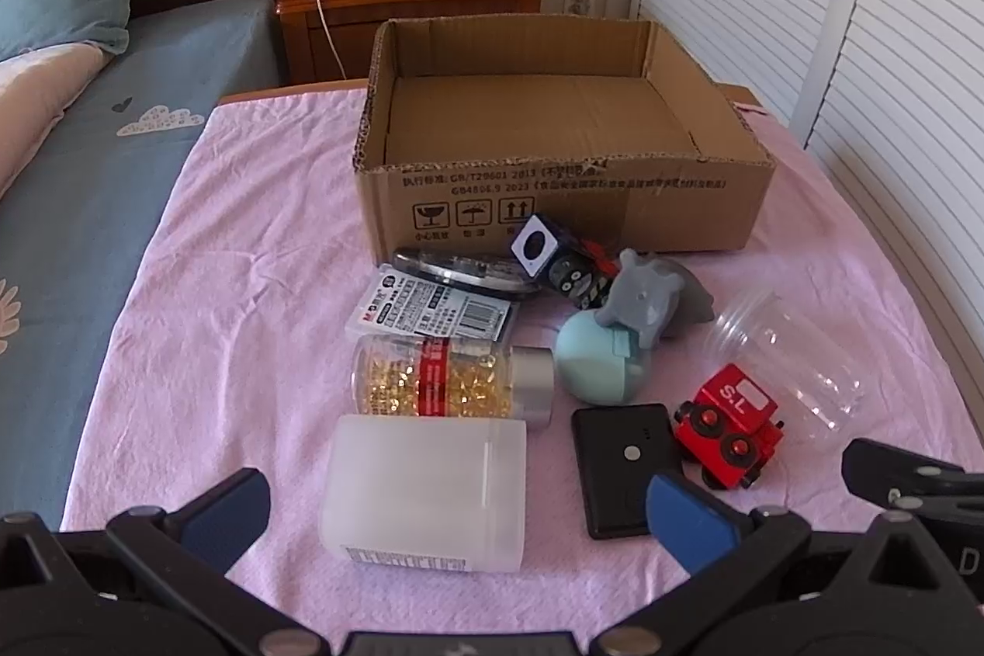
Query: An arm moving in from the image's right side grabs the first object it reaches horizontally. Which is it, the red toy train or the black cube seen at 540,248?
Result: the red toy train
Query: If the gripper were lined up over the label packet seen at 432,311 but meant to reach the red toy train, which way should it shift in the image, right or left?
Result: right
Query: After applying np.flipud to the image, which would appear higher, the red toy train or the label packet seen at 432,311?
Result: the red toy train
